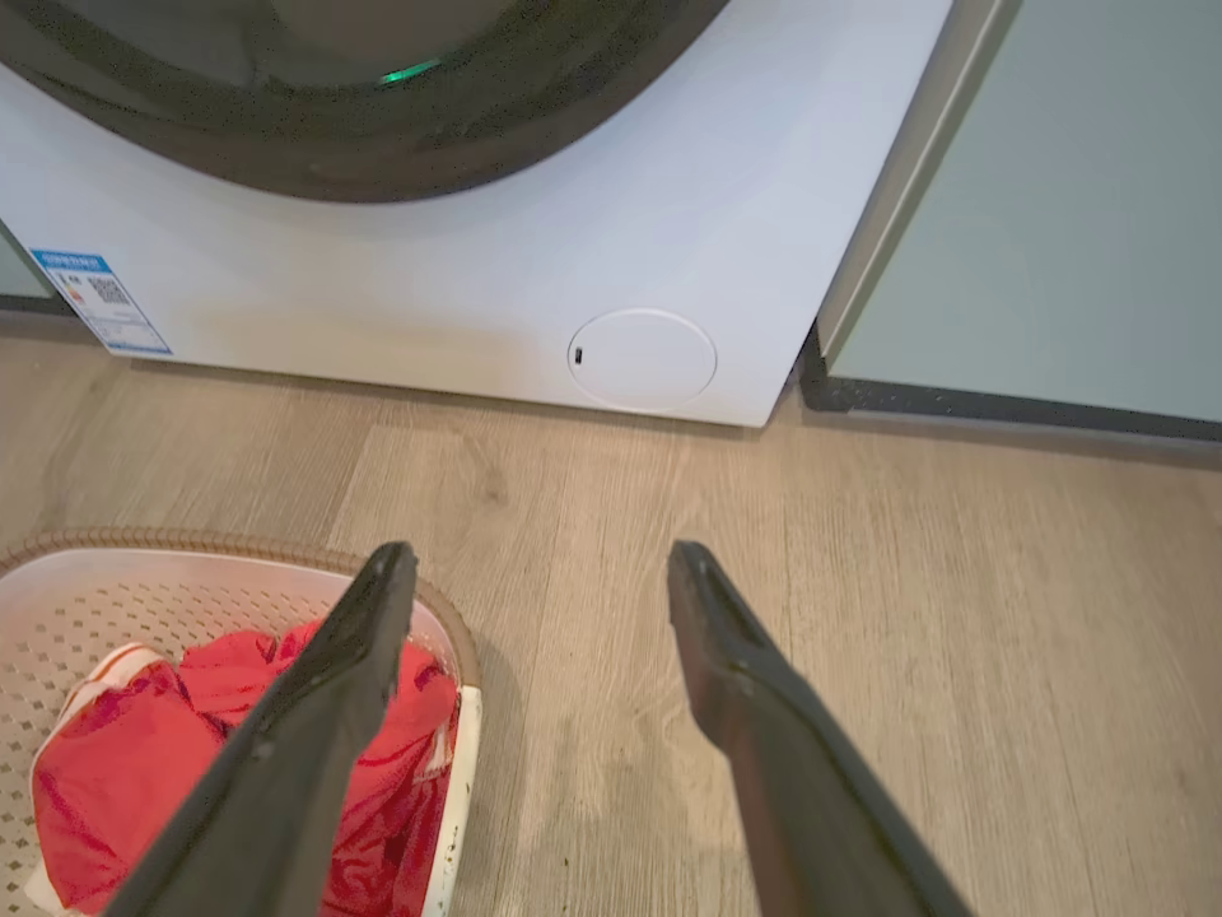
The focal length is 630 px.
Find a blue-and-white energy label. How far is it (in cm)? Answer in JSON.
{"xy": [102, 302], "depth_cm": 51.3}
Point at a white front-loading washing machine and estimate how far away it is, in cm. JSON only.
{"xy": [434, 305], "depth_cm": 45.3}
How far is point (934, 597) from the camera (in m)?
0.468
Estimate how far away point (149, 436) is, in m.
0.563
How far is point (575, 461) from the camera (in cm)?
53.7
